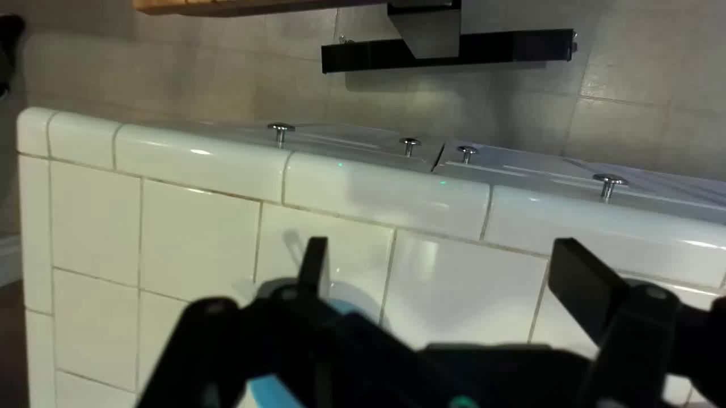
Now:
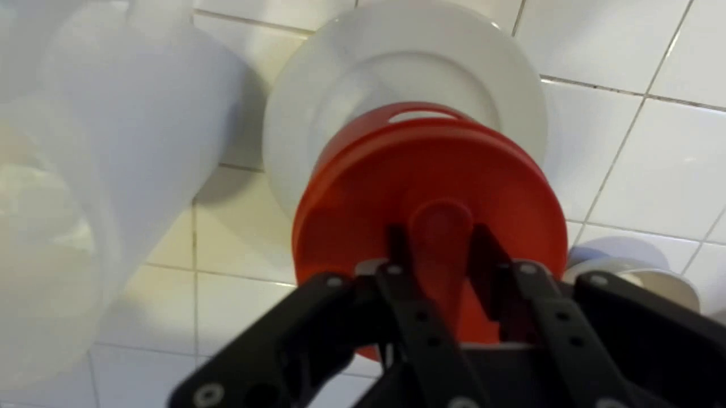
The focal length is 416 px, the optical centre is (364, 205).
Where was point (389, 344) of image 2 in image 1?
on the gripper
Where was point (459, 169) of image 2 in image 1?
out of view
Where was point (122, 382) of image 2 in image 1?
out of view
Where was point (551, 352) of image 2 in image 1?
on the gripper
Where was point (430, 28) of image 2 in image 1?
out of view
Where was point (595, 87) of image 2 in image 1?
out of view
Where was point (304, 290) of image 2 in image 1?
on the gripper
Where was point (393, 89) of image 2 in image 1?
out of view
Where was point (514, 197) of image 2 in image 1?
out of view
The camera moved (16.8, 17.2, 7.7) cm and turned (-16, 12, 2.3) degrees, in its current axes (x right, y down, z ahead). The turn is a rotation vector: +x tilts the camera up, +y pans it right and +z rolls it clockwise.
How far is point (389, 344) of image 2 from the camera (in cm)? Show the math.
In image 1: it moves with the camera, so can't triangulate
Depth by eye ≈ 10.7 cm
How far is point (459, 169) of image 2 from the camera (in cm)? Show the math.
In image 1: out of view, so can't triangulate
Depth by eye ≈ 15.7 cm
